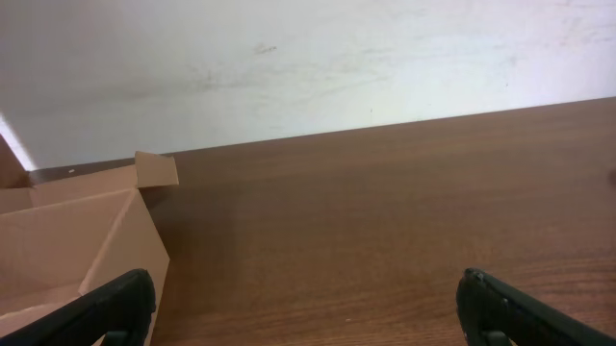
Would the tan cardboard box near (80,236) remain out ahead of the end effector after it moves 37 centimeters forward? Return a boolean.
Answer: false
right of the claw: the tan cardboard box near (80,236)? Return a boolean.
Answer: false
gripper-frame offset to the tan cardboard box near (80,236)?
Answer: left by 23.6 centimeters, down by 12.7 centimeters and forward by 18.7 centimeters
